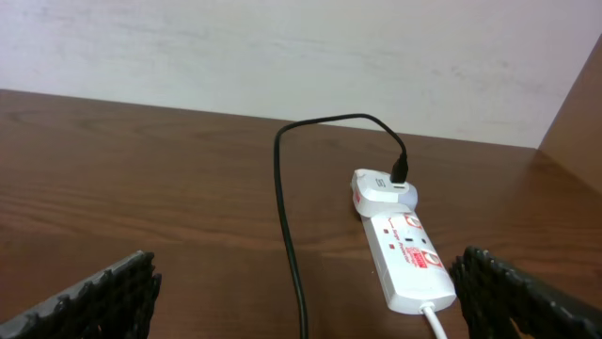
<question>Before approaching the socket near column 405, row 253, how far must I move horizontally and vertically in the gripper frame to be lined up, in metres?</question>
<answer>0.105 meters to the right; 0.130 meters down</answer>
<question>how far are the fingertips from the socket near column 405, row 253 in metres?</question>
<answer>Approximately 0.236 meters</answer>
